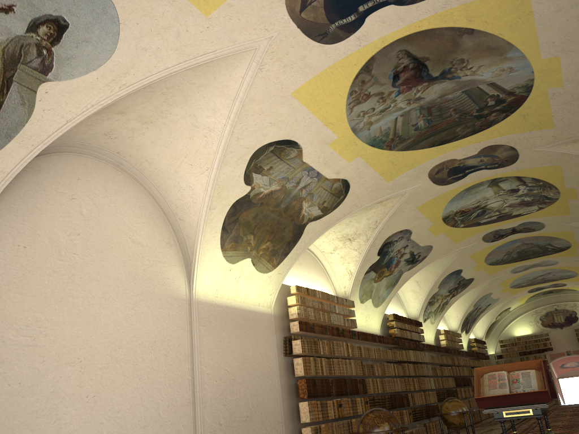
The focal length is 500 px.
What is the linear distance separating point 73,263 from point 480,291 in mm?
25266

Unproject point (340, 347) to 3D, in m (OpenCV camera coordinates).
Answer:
(1.52, 3.60, 15.02)

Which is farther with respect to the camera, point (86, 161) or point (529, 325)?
point (529, 325)

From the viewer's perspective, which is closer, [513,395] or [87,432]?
[87,432]

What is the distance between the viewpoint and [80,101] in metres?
7.49

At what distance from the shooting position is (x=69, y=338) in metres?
8.02

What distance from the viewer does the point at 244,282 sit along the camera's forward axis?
40.3 feet

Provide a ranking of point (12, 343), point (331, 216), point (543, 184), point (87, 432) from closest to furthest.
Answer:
point (12, 343) → point (87, 432) → point (331, 216) → point (543, 184)

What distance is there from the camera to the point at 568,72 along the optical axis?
31.6 ft

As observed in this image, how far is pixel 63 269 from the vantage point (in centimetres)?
827

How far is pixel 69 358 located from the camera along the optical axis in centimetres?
792

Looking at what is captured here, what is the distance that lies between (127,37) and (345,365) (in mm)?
11199

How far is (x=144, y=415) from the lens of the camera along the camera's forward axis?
8896 millimetres

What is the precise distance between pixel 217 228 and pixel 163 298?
6.37 ft

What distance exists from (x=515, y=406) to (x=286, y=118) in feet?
22.5

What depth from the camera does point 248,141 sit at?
10056mm

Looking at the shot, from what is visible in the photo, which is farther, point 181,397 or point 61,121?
point 181,397

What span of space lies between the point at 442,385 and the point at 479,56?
18.1m

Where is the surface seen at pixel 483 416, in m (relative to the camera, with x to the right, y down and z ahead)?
(10.50, 10.29, 27.17)

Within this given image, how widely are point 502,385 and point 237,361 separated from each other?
5.59 metres

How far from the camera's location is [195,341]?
1044cm

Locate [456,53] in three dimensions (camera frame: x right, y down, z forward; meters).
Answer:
(3.11, -3.24, 9.34)

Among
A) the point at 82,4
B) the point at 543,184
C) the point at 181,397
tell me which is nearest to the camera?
the point at 82,4
